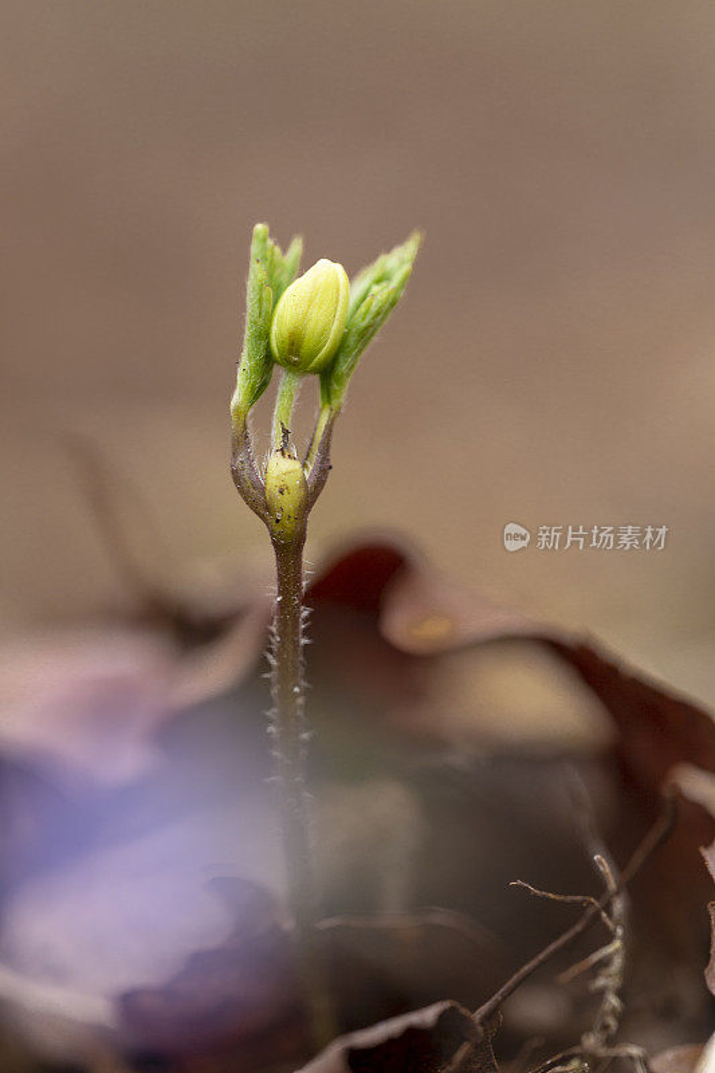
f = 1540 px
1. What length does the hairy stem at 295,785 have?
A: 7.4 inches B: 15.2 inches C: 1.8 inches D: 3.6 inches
C: 1.8 inches
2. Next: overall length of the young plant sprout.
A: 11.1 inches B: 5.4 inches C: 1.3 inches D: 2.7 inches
D: 2.7 inches
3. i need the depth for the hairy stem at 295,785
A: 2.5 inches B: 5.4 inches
B: 5.4 inches
